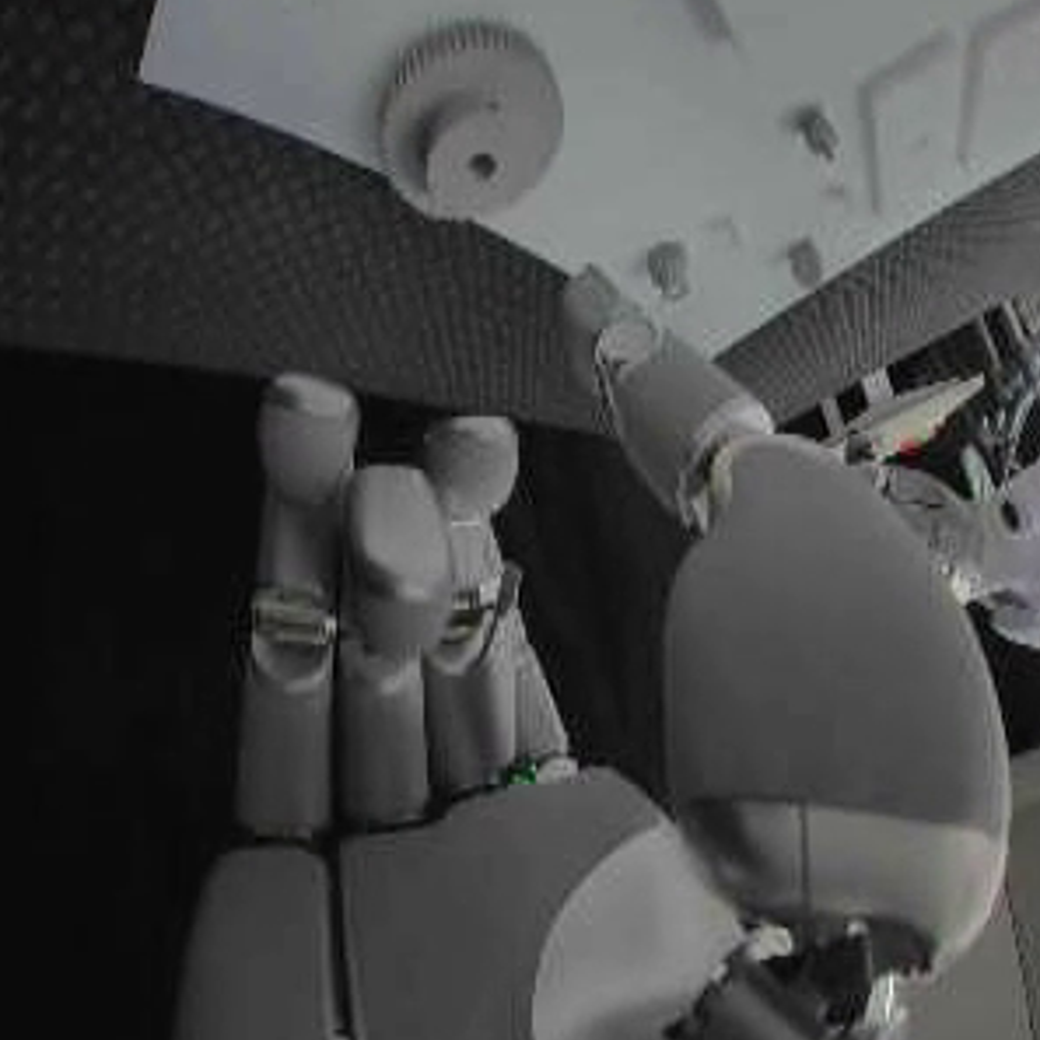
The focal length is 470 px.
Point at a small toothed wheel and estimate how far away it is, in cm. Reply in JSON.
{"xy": [470, 117], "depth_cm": 11.6}
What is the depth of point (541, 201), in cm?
18.1
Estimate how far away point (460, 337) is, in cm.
25.1
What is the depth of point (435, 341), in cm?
24.5
